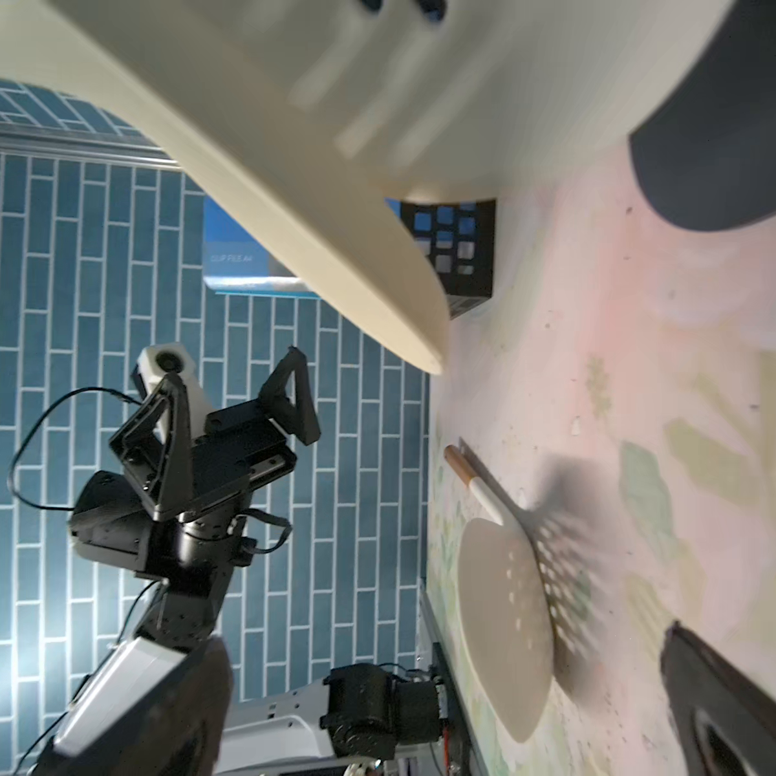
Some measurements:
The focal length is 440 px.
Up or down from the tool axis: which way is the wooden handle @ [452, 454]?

down

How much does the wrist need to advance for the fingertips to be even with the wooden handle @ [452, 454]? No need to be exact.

roughly 14in

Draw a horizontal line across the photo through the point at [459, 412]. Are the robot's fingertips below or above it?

below

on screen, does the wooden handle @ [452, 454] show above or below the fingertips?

above

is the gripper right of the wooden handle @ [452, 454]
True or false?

false

